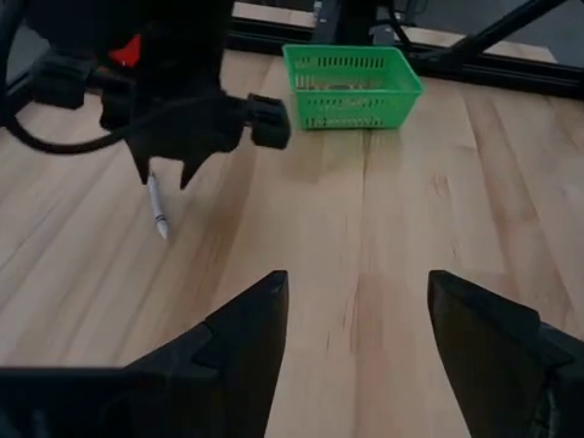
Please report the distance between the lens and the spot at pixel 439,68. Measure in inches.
Approx. 22.2 in.
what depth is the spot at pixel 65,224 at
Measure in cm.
Approx. 35.9 cm.
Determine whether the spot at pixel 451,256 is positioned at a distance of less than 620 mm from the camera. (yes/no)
Yes.
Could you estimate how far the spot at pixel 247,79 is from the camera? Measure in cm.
Approx. 54.2 cm.
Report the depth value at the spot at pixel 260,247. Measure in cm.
Approx. 34.9 cm.
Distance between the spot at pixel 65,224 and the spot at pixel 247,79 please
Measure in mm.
Approx. 299 mm.
